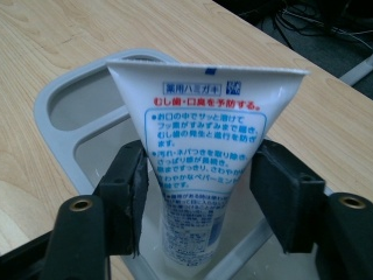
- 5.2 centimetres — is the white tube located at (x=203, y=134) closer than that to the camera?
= Nope.
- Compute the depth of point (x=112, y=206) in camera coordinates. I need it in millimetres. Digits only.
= 69
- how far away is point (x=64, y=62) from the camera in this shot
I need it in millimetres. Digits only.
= 294
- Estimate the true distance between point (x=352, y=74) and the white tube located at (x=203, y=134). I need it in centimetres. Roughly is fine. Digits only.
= 156
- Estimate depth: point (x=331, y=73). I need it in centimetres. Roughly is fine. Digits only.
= 137
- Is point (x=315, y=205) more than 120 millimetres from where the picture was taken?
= Nope.
